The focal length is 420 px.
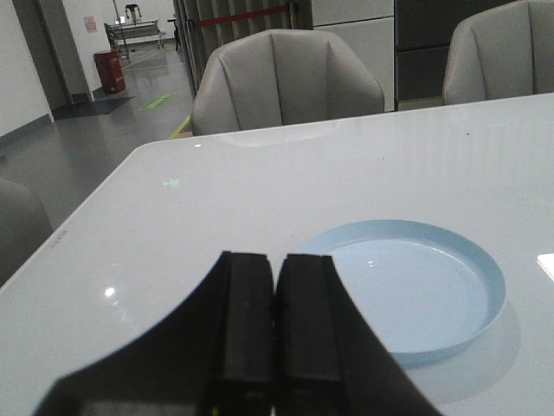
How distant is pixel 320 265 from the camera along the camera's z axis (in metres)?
0.108

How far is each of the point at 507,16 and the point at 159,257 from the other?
3.181 feet

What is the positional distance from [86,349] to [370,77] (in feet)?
2.939

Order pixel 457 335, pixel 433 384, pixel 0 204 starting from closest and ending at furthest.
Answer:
pixel 433 384, pixel 457 335, pixel 0 204

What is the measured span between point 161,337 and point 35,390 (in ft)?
1.091

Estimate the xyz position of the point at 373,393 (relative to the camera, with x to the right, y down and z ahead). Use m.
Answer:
(0.015, 0.033, 0.068)

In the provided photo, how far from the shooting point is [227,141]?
33.84 inches

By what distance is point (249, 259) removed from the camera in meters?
0.110

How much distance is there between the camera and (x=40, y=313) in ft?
1.386

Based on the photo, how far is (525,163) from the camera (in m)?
0.583

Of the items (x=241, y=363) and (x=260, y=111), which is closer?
(x=241, y=363)

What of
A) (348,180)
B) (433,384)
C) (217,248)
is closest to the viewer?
(433,384)

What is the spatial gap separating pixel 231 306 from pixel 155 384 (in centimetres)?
2.8

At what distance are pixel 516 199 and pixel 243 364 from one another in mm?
509

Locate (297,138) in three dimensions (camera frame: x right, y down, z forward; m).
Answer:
(0.038, -0.098, 0.821)

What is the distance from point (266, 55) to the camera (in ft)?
3.730

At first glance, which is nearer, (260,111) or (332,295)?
(332,295)

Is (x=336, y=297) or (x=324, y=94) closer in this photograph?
(x=336, y=297)

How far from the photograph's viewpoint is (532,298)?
1.148 ft

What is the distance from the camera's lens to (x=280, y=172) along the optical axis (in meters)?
0.673

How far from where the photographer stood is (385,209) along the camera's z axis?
520 mm

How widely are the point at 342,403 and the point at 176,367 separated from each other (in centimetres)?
2.7

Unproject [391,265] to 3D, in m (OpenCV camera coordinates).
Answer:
(0.111, 0.075, 0.415)
